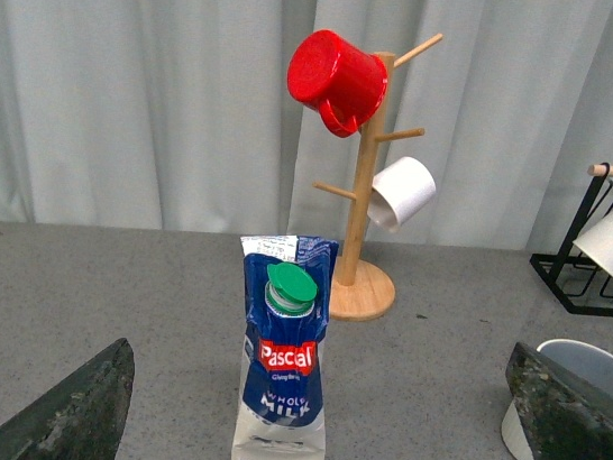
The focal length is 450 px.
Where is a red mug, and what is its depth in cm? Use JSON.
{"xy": [339, 81], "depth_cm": 38.8}
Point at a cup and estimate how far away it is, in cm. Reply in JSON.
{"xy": [404, 187], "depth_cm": 51.3}
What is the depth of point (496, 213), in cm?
68.4
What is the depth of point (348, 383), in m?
0.466
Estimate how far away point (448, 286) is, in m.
0.624
